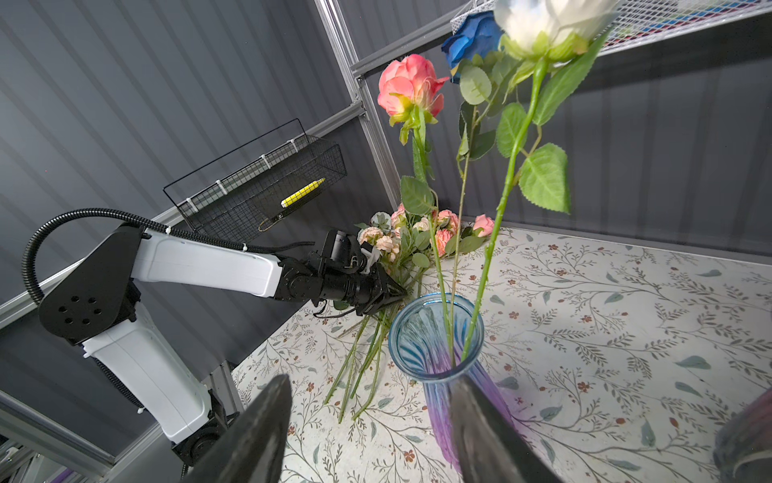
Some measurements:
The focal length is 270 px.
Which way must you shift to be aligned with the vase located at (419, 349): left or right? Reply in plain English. From the hand's current position, the vase located at (419, 349) is to the right.
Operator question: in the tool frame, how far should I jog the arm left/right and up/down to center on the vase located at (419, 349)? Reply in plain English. To center the vase located at (419, 349) on the tool axis, the gripper moves 5.7 centimetres right and 16.1 centimetres down.
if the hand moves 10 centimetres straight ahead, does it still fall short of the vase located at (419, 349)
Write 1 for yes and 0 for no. 1
